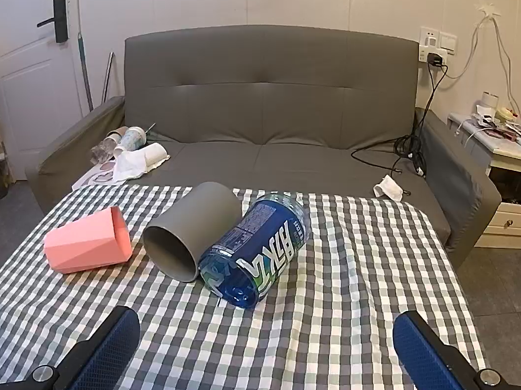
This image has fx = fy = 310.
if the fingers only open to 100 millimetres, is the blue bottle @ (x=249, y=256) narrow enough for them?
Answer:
Yes
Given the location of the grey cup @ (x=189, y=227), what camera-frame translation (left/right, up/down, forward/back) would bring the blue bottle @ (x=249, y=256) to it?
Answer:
Left 58 millimetres, up 23 millimetres, forward 30 millimetres
